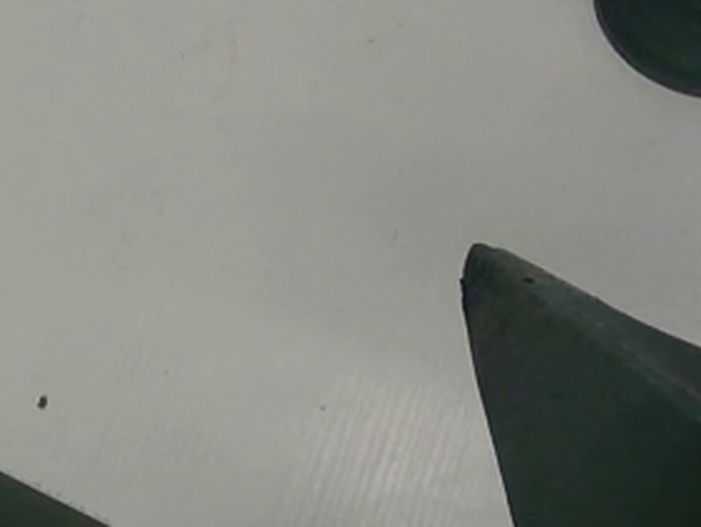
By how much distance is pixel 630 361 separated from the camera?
4.08 inches

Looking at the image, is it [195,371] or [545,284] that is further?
[195,371]

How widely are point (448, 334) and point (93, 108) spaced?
0.699 feet

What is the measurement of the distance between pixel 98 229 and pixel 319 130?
4.71 inches

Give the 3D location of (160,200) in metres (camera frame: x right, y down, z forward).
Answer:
(-0.093, -0.031, 0.470)

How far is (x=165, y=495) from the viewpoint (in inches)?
17.02

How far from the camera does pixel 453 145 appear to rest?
458mm

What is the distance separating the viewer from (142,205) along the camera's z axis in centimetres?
47.1

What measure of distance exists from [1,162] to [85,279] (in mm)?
84

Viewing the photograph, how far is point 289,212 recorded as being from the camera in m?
0.460

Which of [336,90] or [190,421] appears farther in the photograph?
[336,90]

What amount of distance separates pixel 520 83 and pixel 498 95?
1.2 centimetres

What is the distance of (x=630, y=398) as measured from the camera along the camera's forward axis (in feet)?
0.328

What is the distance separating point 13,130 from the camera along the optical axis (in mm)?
492

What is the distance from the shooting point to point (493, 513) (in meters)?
0.415

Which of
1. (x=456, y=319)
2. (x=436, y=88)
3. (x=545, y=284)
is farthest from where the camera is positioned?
(x=436, y=88)

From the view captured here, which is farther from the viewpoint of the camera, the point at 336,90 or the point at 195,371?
the point at 336,90

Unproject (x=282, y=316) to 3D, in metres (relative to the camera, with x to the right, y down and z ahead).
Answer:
(-0.032, 0.024, 0.447)

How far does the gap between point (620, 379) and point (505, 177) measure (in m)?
0.355

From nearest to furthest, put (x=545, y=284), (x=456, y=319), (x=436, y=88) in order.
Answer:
(x=545, y=284), (x=456, y=319), (x=436, y=88)

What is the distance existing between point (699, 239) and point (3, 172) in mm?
331

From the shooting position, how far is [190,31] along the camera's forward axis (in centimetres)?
49.4

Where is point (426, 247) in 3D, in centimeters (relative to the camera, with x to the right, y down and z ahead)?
(3.3, -0.8, 44.7)
